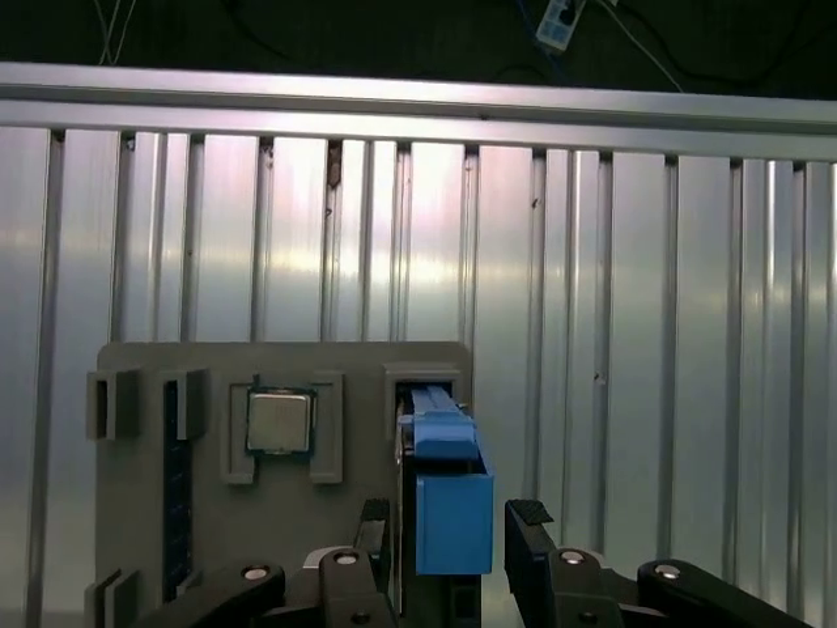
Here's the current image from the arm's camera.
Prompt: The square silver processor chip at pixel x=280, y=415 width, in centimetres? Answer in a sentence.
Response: The square silver processor chip at pixel x=280, y=415 has a width of 3.3 centimetres.

